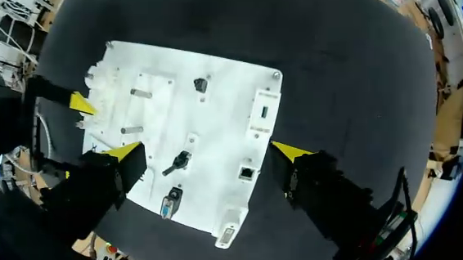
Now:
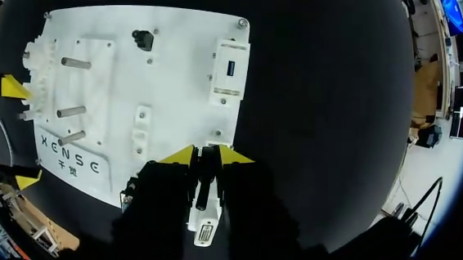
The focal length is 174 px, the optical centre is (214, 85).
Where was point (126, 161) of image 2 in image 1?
[171, 174]
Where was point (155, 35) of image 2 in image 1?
[208, 80]
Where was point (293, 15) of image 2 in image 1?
[318, 67]
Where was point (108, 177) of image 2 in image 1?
[151, 185]
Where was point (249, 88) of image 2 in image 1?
[277, 127]
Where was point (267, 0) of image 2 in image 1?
[297, 54]
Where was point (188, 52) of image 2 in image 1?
[233, 96]
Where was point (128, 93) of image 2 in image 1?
[182, 122]
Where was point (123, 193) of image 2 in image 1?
[166, 198]
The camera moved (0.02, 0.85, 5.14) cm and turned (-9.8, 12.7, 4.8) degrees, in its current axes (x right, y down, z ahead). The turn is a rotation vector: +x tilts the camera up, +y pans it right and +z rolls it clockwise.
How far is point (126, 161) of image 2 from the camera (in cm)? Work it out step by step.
Same point in image 1: (171, 174)
Lens distortion: too large to triangulate
Depth ≈ 16.3 cm
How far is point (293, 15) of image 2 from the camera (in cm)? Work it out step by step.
Same point in image 1: (318, 67)
Lens distortion: too large to triangulate
Depth ≈ 17.7 cm
